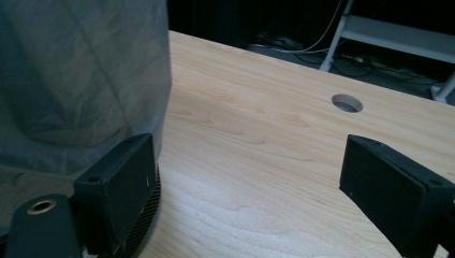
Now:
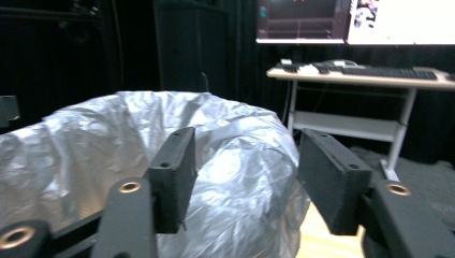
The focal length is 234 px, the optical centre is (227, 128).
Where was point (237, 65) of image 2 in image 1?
out of view
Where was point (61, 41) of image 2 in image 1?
out of view
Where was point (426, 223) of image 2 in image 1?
on the gripper
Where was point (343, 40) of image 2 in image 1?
out of view
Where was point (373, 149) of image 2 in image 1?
[426, 75]
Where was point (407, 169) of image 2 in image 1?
out of view
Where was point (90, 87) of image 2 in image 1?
out of view
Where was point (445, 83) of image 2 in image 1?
out of view
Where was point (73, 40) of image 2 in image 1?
out of view
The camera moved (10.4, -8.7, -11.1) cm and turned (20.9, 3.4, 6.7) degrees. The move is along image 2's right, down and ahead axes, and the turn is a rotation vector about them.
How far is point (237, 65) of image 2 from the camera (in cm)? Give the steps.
Match in image 1: out of view, so can't triangulate
Estimated depth ≈ 213.7 cm
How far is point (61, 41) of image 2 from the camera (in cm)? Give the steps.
Match in image 1: out of view, so can't triangulate
Estimated depth ≈ 123.5 cm
